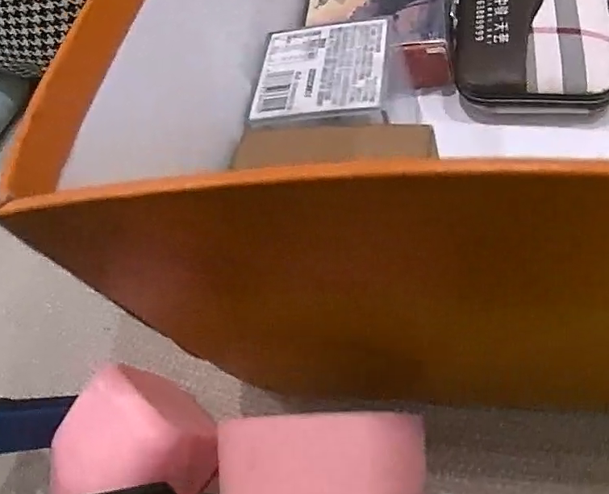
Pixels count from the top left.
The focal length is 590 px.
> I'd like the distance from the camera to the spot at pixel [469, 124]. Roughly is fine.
Judging by eye, the spot at pixel [469, 124] is 0.23 m from the camera.
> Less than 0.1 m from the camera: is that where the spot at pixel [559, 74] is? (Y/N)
N
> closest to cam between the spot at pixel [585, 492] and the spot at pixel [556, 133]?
Measured from the camera, the closer of the spot at pixel [585, 492] and the spot at pixel [556, 133] is the spot at pixel [585, 492].
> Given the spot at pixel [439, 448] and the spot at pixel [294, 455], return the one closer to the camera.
Out of the spot at pixel [439, 448] and the spot at pixel [294, 455], closest to the camera is the spot at pixel [294, 455].
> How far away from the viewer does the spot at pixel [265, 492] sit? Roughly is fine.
The distance between the camera and the spot at pixel [265, 492] comes out to 0.11 m.
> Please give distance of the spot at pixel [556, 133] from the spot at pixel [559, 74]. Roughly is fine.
Going straight from the spot at pixel [556, 133] to the spot at pixel [559, 74] covers 0.02 m.
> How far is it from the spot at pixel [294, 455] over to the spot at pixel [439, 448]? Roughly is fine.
The vector from the spot at pixel [294, 455] to the spot at pixel [439, 448] has a length of 0.07 m.
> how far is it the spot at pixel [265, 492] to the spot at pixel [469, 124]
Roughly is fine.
The vector from the spot at pixel [265, 492] to the spot at pixel [469, 124] has a length of 0.17 m.
